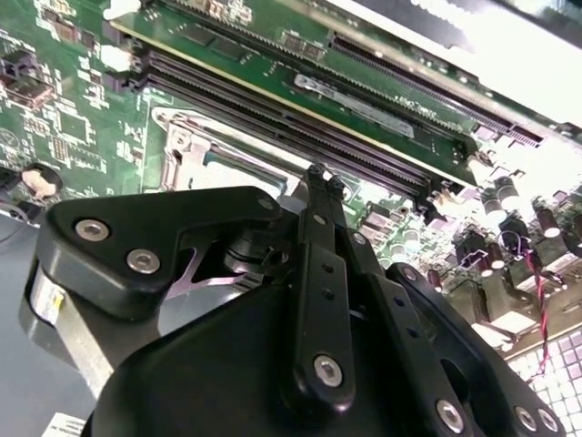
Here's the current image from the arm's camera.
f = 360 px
- Are the camera and the point at 379,309 separated by more than 8 in? (Y/N)
- N
- Are the camera and the point at 19,175 separated by more than 20 in? (Y/N)
- N
- Are the camera and the point at 124,61 separated by more than 12 in? (Y/N)
- N
- Are the camera and the point at 82,394 separated by more than 4.3 in? (Y/N)
- Y
